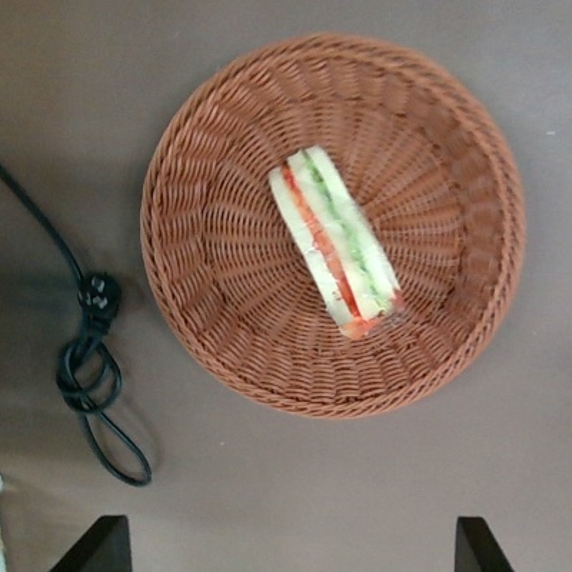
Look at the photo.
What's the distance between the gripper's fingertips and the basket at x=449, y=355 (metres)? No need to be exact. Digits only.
0.31
